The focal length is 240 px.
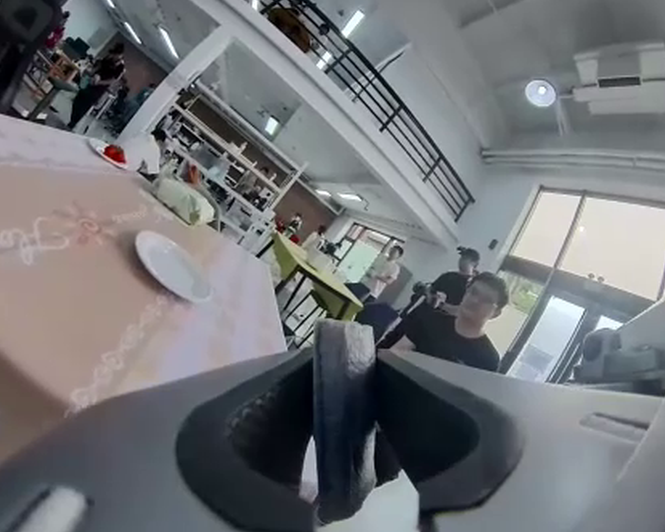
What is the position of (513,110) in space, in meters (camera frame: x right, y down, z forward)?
(3.537, -2.973, 3.416)

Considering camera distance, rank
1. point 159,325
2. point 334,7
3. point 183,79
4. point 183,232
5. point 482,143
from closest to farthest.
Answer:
point 159,325, point 183,232, point 183,79, point 334,7, point 482,143

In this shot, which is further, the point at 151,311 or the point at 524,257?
the point at 524,257

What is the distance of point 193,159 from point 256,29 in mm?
1923

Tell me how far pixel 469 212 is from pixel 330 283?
4138 mm

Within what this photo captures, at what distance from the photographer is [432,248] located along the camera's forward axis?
471.4 cm

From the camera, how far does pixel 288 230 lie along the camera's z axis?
5570 millimetres

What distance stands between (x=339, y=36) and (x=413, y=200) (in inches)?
115.69

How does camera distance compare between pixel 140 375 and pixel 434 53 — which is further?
pixel 434 53

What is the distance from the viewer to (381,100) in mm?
3367

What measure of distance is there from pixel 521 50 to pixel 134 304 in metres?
5.087

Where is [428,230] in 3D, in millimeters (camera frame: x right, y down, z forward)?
(1805, -647, 4336)

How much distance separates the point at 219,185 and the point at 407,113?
125.80 inches

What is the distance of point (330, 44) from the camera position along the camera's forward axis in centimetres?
285.7

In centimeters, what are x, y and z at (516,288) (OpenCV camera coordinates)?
(299.5, 44.9, 339.2)

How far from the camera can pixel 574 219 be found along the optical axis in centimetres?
291.4

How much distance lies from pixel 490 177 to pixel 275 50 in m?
4.759

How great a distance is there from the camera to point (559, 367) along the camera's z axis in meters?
2.443

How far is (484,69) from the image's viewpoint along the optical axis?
308.4 centimetres

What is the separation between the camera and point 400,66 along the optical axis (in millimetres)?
3255

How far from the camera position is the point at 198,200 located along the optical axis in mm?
590

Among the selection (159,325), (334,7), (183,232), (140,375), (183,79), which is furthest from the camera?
(334,7)

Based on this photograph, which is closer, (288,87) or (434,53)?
(288,87)
